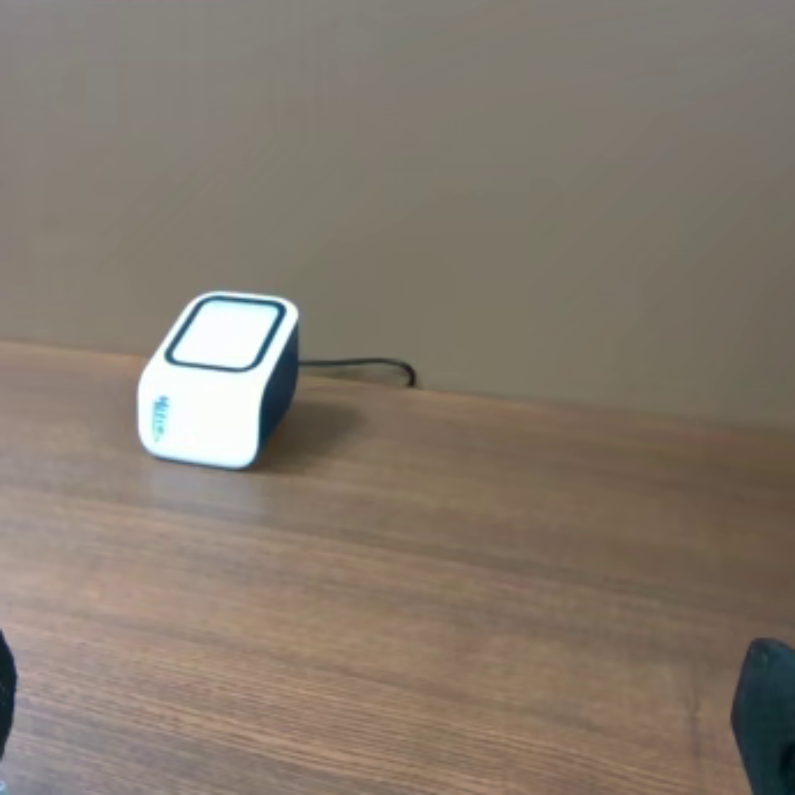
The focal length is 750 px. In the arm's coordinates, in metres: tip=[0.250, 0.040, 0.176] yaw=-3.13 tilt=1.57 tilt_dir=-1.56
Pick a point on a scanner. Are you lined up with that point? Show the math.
Scanner: pixel (218, 382)
Spot straight below the gripper: below the picture
Offset right in the picture ≈ -0.100 m
Offset up in the picture ≈ 0.383 m
Picture right, in the arm's axes = (cos(yaw), sin(yaw)) = (cos(-3.13), sin(-3.13)) = (-1.000, -0.012)
Picture up, in the arm's axes = (-sin(yaw), cos(yaw)) = (0.012, -1.000)
Move = offset right · picture right + offset up · picture up = -0.100 · (-1.000, -0.012) + 0.383 · (0.012, -1.000) = (0.105, -0.382) m
Goal = tip + move = (0.250, 0.040) + (0.105, -0.382) = (0.355, -0.342) m
Length of the move = √(0.105² + (-0.382)²) = 0.396 m
Lined up (within 0.02 m)? 0.396 ≥ 0.02, so no
